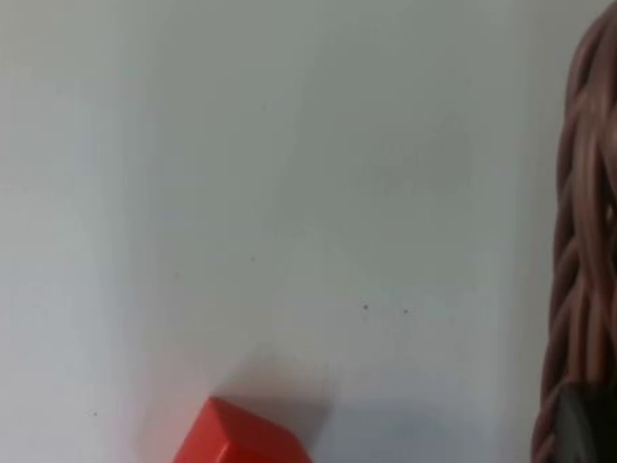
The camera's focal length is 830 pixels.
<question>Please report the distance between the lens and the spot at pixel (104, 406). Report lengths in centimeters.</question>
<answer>The range from the camera to the spot at pixel (104, 406) is 22.1 cm.</answer>
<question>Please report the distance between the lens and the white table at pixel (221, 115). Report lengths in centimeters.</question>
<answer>The range from the camera to the white table at pixel (221, 115) is 21.6 cm.</answer>
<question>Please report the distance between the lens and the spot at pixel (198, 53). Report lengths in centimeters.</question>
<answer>The range from the camera to the spot at pixel (198, 53) is 21.1 cm.</answer>
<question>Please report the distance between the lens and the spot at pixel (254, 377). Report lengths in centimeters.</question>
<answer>The range from the camera to the spot at pixel (254, 377) is 23.3 cm.</answer>
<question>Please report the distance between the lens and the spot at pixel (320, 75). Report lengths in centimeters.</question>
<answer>The range from the camera to the spot at pixel (320, 75) is 22.2 cm.</answer>
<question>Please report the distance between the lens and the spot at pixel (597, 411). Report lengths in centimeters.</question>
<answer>The range from the camera to the spot at pixel (597, 411) is 12.9 cm.</answer>
